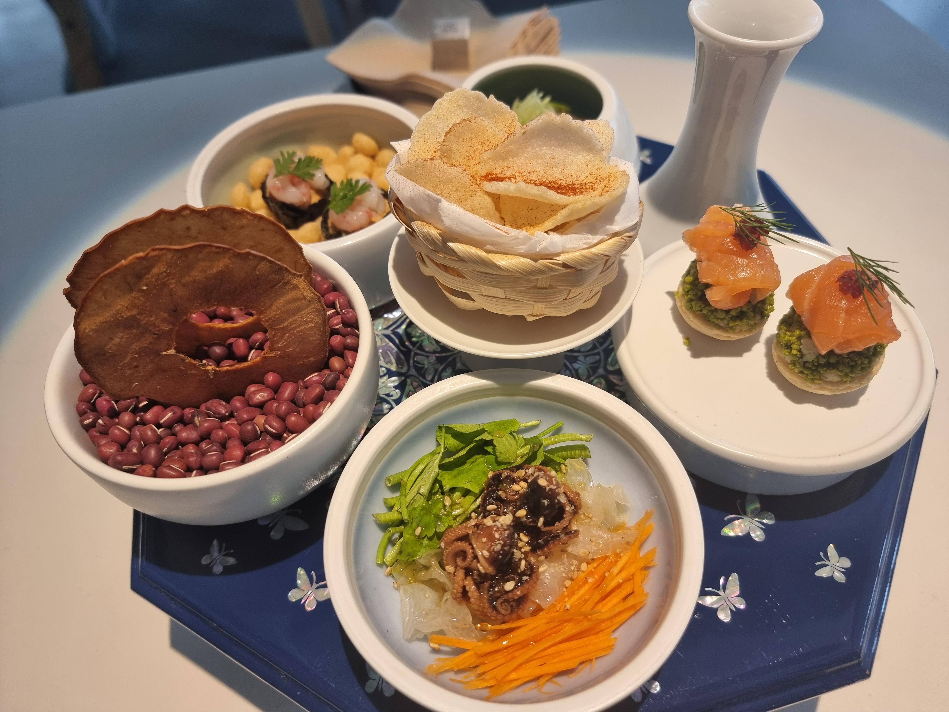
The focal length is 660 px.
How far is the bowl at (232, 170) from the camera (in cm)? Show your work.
Endpoints: (187, 202), (416, 119)
True size ≈ 10.7 cm
Size in the image = √((416 - 187)² + (202 - 119)²) = 244 px
Depth = focal length · true size / size in the image = 660 · 10.7 / 244 = 28.9 cm
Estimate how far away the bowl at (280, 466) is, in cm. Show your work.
Endpoints: (52, 435), (371, 324)
True size ≈ 12.0 cm
Size in the image = √((371 - 52)² + (435 - 324)²) = 338 px
Depth = focal length · true size / size in the image = 660 · 12.0 / 338 = 23.4 cm
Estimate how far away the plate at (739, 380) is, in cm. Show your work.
Endpoints: (619, 364), (935, 364)
True size ≈ 11.5 cm
Size in the image = 935 - 619 = 316 px
Depth = focal length · true size / size in the image = 660 · 11.5 / 316 = 24.0 cm
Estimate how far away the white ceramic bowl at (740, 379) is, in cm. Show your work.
Endpoints: (618, 359), (934, 359)
True size ≈ 11.5 cm
Size in the image = 934 - 618 = 316 px
Depth = focal length · true size / size in the image = 660 · 11.5 / 316 = 24.0 cm
